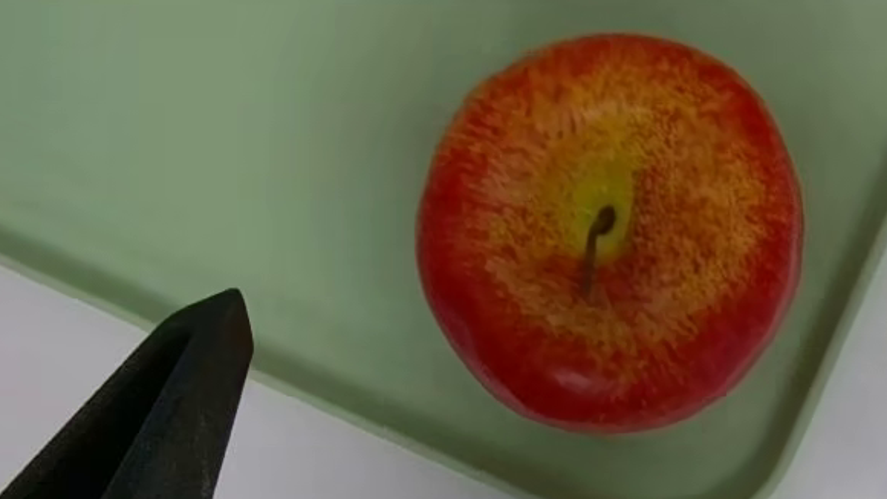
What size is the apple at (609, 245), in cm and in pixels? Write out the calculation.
Real size ~ 7.3 cm
Edges: (609, 34), (609, 432)
Size in pixels = 432 - 34 = 398 px
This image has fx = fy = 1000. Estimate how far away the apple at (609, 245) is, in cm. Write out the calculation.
Distance from the camera = focal length * real size / size in pixels = 1000 * 7.3 / 398 = 18.3 cm
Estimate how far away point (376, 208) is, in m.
0.256
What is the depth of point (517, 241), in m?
0.179
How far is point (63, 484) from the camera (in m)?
0.087
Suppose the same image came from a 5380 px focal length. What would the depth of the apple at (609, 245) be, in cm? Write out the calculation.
Distance from the camera = focal length * real size / size in pixels = 5380 * 7.3 / 398 = 98.7 cm
